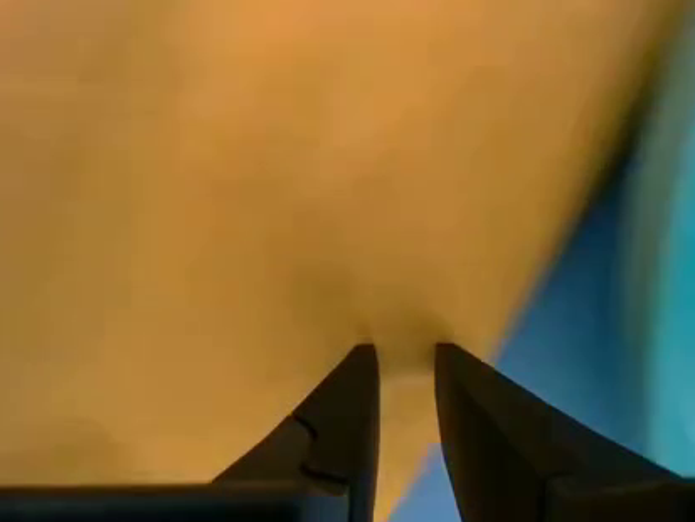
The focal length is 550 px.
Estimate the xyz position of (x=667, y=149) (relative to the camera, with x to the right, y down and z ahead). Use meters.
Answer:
(0.057, -0.020, 0.096)

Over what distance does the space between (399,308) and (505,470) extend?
0.04 metres

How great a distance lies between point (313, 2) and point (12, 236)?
6.0cm

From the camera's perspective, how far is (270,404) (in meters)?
0.11

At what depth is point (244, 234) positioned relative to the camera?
0.10 metres

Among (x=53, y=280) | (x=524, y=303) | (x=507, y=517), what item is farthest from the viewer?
(x=524, y=303)

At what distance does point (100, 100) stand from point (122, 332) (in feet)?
0.13

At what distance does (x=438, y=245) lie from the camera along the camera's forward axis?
10.5 centimetres

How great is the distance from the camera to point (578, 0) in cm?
9.5

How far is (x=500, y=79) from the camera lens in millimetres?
97

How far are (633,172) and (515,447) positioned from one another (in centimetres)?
7.1

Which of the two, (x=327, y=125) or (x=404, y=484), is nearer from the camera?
(x=327, y=125)

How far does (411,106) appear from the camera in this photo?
9.5cm

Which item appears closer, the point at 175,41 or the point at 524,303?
the point at 175,41

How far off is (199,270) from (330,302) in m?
0.03

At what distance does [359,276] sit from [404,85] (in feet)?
0.12

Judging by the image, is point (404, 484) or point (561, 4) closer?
point (561, 4)

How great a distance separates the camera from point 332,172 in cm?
9.6

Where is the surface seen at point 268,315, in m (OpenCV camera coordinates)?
(-0.015, 0.010, 0.102)

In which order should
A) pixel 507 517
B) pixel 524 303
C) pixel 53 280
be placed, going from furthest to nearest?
pixel 524 303 → pixel 53 280 → pixel 507 517

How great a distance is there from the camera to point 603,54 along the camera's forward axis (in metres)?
0.10

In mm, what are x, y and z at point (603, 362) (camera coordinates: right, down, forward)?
(58, 23, 123)

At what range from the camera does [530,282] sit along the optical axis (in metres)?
0.11
